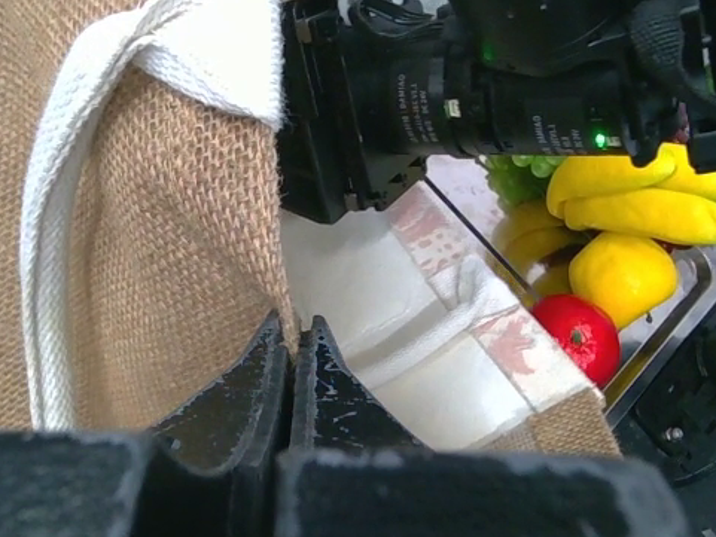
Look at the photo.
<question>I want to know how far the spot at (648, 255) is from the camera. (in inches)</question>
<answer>19.6 in</answer>
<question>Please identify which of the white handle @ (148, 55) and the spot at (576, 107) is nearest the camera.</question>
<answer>the white handle @ (148, 55)</answer>
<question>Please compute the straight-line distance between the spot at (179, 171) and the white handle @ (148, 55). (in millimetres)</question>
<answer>25 mm</answer>
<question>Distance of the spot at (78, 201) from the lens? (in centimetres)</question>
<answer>16.1 cm</answer>
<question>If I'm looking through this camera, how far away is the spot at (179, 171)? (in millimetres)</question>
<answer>137 mm</answer>
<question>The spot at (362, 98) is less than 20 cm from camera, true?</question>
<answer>nope</answer>
